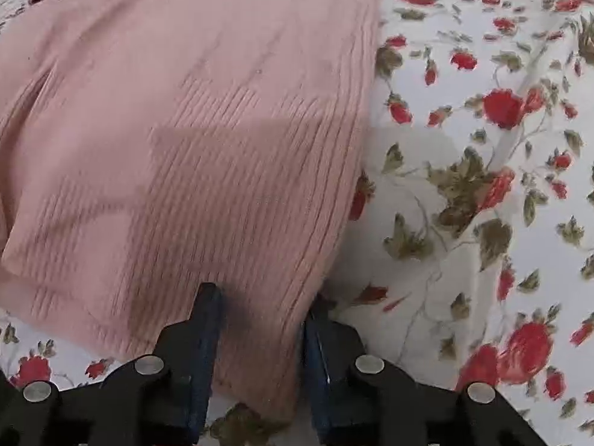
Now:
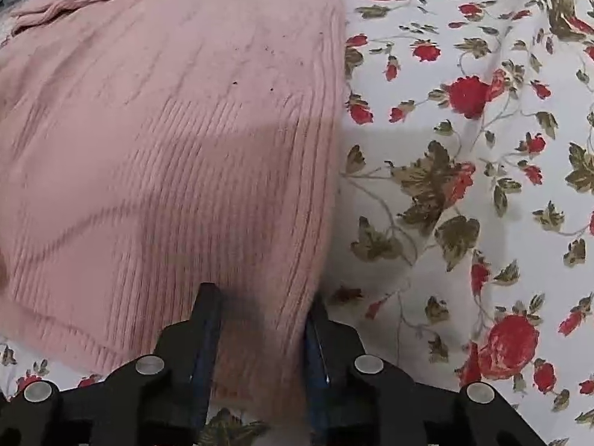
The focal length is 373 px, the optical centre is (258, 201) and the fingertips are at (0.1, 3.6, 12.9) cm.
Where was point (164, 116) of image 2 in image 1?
[183, 100]
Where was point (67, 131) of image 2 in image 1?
[82, 106]
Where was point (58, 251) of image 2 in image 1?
[66, 228]
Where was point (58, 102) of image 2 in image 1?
[74, 76]
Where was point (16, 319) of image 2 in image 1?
[19, 295]
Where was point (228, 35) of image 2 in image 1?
[255, 23]
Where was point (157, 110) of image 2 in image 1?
[176, 93]
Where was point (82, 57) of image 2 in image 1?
[102, 33]
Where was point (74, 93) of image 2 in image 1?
[92, 69]
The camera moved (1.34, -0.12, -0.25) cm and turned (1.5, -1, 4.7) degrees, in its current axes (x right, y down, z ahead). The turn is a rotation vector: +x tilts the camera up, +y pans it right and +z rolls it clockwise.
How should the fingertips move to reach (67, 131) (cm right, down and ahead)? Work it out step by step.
Match in image 1: (82, 106)
Lens distortion: too large to triangulate
Depth by eye ≈ 16.3 cm
Right of the camera ≈ -9.4 cm
Down from the camera ≈ -3.4 cm
From the fingertips = (right, down, depth) - fingertips = (-9.4, -3.4, 16.3) - (0.1, 3.6, 12.9) = (-9.5, -7.0, 3.4) cm
Between the fingers? no
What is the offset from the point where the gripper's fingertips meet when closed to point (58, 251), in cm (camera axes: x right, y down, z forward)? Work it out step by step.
Match in image 1: (66, 228)
Lens distortion: too large to triangulate
Depth by eye ≈ 13.5 cm
Right of the camera ≈ -8.1 cm
Down from the camera ≈ 2.0 cm
From the fingertips = (right, down, depth) - fingertips = (-8.1, 2.0, 13.5) - (0.1, 3.6, 12.9) = (-8.2, -1.6, 0.6) cm
Between the fingers? no
